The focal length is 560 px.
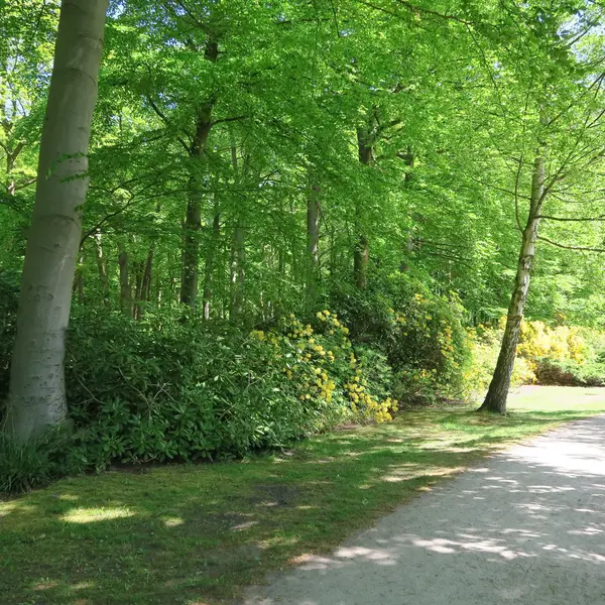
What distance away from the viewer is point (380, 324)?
12.6 m

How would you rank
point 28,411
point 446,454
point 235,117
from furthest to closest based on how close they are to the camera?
point 235,117 > point 446,454 > point 28,411

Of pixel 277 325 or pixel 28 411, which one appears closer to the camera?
pixel 28 411

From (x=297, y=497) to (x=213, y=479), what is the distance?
3.34 ft

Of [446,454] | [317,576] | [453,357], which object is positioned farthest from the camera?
[453,357]

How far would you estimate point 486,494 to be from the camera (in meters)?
5.53

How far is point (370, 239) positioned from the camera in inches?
416

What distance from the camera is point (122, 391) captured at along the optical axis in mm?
6445

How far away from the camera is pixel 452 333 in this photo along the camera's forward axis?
1388 cm

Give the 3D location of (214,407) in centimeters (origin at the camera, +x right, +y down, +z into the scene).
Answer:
(-111, 132, 709)

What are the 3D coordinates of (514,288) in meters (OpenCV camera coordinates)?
(4.61, -0.30, 12.28)

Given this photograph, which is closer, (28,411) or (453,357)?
(28,411)

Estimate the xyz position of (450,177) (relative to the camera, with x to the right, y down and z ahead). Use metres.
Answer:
(4.06, -3.42, 15.52)

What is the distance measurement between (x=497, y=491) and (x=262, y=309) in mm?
4840

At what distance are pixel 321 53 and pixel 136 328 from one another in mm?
4692

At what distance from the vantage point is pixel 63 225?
554cm

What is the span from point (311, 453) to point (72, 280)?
368 cm

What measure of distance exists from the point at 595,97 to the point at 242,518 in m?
8.35

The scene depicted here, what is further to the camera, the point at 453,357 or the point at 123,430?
the point at 453,357

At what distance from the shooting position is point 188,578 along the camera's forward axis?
3.41 m

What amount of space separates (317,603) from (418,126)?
33.3ft

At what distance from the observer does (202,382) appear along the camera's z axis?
284 inches

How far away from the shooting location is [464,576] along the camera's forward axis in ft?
11.7
